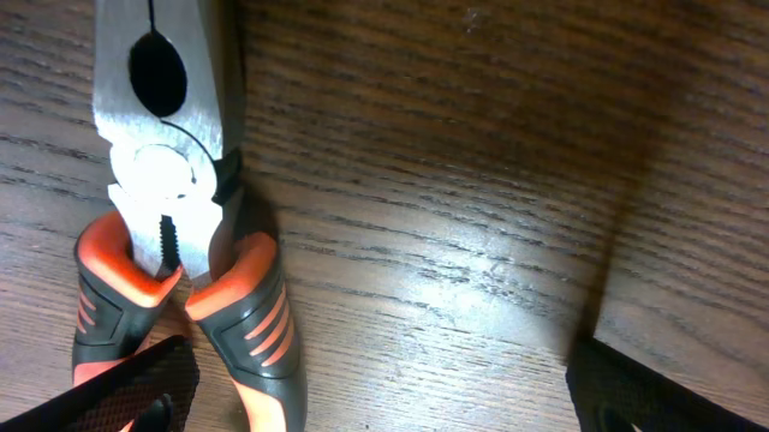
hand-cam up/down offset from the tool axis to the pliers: Up by 6.2 centimeters
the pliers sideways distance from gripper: Left by 3.0 centimeters
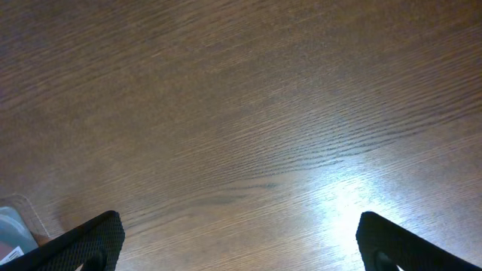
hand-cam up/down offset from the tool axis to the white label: Down by 15.7 centimeters
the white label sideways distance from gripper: Left by 24.6 centimeters
